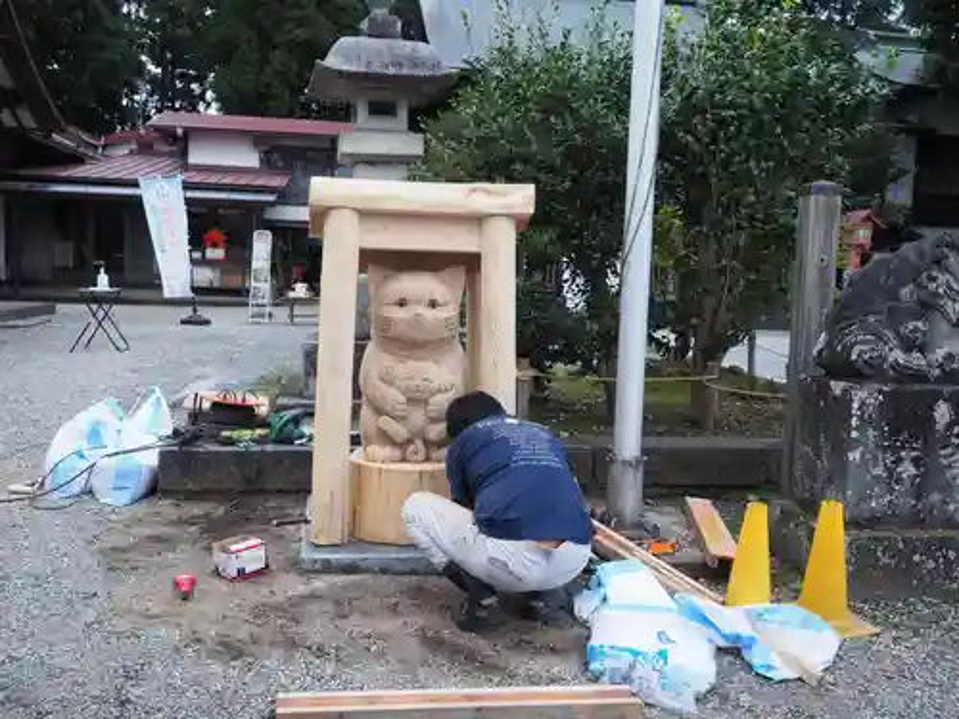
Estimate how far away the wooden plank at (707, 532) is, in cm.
487.9
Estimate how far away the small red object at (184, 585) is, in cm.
415.0
